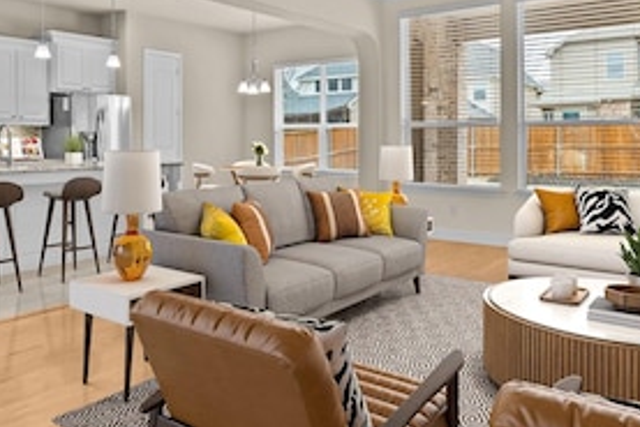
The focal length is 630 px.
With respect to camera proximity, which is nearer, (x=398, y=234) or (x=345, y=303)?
(x=345, y=303)

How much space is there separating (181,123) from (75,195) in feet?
14.6

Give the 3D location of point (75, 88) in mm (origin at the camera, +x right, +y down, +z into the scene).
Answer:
(-3256, -1662, 8000)

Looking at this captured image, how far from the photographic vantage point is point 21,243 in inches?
211

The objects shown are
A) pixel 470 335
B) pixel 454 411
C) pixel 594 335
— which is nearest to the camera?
pixel 454 411

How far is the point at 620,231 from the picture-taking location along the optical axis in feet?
16.0

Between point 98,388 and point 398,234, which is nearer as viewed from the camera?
point 98,388

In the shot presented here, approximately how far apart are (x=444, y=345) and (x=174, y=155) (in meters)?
6.34

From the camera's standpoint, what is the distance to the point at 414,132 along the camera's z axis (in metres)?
7.59

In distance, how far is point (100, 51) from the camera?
831cm

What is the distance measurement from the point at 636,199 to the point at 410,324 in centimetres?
221

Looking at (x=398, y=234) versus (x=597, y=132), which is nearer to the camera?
(x=398, y=234)

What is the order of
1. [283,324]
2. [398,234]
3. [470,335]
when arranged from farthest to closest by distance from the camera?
[398,234] > [470,335] > [283,324]

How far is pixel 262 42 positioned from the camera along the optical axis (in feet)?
32.4

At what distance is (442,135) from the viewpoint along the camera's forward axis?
7415 mm

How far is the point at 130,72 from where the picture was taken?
27.7 ft

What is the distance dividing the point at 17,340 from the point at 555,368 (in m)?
2.88

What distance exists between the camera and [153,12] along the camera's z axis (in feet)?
27.7

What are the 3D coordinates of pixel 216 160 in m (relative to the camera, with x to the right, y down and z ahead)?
(-1.68, -0.87, 9.87)

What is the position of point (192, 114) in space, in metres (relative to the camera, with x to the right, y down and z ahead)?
(-1.97, -1.55, 9.46)

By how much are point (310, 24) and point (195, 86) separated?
3.49 meters

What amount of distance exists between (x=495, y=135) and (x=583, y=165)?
927 millimetres

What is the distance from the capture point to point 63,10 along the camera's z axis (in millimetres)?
8006
